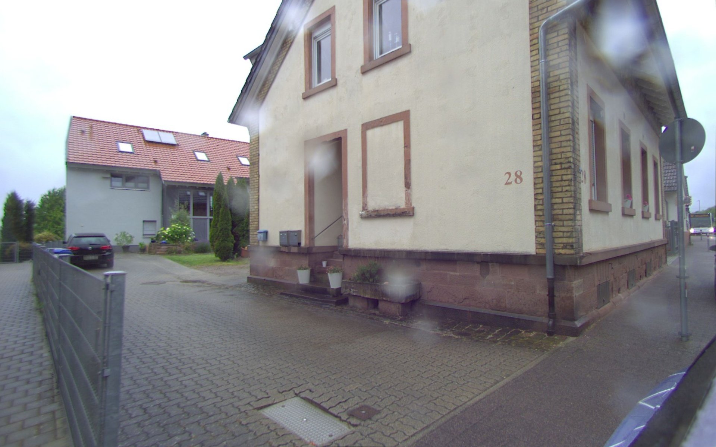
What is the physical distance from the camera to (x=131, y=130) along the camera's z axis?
30.0 m

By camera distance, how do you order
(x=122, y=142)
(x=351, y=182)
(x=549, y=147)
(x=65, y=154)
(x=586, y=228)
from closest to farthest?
(x=549, y=147) → (x=586, y=228) → (x=351, y=182) → (x=65, y=154) → (x=122, y=142)

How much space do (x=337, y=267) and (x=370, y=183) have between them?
2.01 metres

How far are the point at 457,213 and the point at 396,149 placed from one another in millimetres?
1896

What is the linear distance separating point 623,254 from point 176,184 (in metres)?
26.6

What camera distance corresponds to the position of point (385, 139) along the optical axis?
791cm

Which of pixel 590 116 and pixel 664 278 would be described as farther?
pixel 664 278

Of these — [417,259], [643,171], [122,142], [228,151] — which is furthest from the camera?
[228,151]

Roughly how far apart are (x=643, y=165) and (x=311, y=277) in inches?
371

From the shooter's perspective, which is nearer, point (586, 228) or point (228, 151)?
point (586, 228)

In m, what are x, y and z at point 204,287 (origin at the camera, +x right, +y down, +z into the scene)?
(-4.37, 1.94, 10.87)

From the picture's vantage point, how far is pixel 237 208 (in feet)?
63.7

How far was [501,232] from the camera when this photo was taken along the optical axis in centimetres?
610

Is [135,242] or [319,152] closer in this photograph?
[319,152]

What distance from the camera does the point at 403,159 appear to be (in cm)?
759

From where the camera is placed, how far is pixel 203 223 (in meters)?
28.3

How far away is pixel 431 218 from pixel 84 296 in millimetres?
7657

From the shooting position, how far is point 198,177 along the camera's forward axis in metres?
27.9

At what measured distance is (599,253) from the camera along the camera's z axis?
5930mm

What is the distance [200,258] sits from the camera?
64.8ft

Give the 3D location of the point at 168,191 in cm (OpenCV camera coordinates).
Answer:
(-1336, -191, 2676)

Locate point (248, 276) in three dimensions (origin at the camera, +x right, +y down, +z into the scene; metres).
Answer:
(-3.32, 1.74, 11.73)

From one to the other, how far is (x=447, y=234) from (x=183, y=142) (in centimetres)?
3041
